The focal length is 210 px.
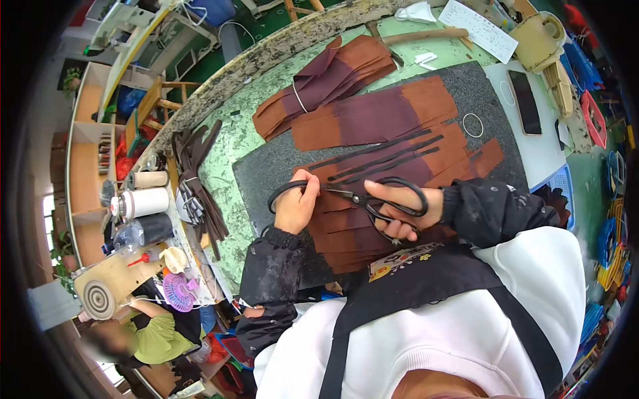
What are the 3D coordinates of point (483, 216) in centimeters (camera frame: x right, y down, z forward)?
(20.8, 2.1, 21.5)

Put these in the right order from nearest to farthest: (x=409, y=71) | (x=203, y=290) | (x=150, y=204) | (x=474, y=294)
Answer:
1. (x=474, y=294)
2. (x=409, y=71)
3. (x=150, y=204)
4. (x=203, y=290)

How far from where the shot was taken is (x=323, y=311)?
29.9cm

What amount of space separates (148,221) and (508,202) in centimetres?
85.5

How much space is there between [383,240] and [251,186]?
0.988 feet

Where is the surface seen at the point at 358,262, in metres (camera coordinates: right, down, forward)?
(0.063, 0.126, 0.400)

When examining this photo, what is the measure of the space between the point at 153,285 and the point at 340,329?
96.5 cm

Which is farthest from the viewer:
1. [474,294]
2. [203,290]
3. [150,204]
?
[203,290]

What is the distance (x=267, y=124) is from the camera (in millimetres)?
407

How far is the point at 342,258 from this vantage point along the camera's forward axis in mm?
396

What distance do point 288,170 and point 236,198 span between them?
6.96 inches

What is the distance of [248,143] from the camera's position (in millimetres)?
464

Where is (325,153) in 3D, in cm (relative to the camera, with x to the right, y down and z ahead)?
(-0.3, -9.2, 39.4)

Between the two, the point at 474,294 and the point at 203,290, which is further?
the point at 203,290

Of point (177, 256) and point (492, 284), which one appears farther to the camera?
point (177, 256)

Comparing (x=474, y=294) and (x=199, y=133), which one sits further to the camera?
(x=199, y=133)

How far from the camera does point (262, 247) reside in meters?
0.294

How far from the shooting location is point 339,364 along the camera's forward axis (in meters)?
0.179

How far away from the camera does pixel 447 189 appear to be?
0.250 metres

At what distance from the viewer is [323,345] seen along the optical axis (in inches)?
9.13

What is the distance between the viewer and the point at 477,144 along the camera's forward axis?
1.044ft

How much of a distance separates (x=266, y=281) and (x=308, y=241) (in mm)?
153

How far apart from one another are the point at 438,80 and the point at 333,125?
0.242 m
